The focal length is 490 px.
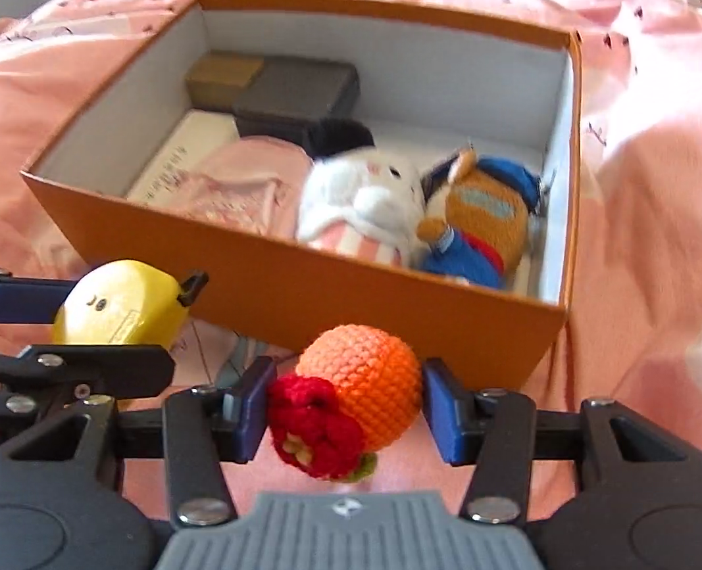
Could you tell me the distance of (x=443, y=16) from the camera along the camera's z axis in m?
0.296

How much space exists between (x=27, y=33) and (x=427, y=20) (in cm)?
47.3

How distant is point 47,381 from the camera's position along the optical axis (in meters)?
0.112

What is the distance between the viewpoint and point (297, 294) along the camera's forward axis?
0.749 feet

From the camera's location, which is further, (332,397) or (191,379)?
(191,379)

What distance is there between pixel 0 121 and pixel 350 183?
0.286m

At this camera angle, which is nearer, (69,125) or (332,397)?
(332,397)

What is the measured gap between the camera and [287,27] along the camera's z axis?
0.344 meters

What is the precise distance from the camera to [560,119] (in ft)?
0.955

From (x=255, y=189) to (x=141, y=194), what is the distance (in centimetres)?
10.5

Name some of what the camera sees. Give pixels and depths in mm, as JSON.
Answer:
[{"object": "red flower", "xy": [315, 427], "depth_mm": 121}, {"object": "orange-blue plush", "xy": [481, 220], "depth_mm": 263}, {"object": "box", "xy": [359, 296], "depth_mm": 210}, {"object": "tape measure", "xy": [116, 312], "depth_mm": 160}]

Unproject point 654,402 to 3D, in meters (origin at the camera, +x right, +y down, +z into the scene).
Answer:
(0.151, 0.061, 0.208)

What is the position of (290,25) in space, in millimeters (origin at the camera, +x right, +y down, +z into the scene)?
(-47, -200, 342)

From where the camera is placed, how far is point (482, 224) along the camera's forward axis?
0.861 feet

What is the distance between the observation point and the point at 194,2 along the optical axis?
337 mm

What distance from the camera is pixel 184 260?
24.3 cm

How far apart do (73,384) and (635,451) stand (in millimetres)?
138

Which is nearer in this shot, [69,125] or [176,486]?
[176,486]
